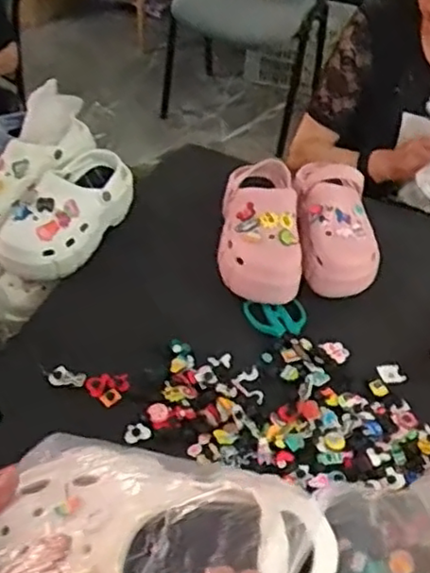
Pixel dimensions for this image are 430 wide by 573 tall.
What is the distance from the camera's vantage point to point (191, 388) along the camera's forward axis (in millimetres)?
830

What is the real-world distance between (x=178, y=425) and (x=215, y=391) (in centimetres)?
6.4

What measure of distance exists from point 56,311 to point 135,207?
20.1cm

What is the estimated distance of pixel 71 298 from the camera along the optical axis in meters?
0.985

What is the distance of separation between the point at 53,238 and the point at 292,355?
364 millimetres

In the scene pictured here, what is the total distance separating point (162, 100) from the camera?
8.292ft

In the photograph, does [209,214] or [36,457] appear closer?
[36,457]

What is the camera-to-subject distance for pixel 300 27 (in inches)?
92.78

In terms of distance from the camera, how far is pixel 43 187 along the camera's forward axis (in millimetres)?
956

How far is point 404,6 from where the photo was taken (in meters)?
1.134

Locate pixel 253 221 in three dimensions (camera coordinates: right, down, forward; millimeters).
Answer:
(54, -91, 946)

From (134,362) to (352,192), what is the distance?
39.5cm

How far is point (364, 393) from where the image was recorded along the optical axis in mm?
857

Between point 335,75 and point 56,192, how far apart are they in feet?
1.849

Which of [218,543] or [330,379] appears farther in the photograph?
[330,379]

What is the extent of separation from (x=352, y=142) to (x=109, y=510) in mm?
974

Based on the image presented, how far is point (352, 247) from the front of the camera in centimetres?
95.1

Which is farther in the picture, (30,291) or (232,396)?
(30,291)

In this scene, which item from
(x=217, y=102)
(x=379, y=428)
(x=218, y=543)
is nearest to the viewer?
(x=218, y=543)

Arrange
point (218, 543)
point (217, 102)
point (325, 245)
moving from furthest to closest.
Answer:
point (217, 102)
point (325, 245)
point (218, 543)

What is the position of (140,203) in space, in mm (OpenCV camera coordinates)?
(-115, -128, 1054)

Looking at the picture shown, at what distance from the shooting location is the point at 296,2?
7.750 feet

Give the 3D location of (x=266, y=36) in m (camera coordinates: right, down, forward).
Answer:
(0.190, -0.907, 2.493)
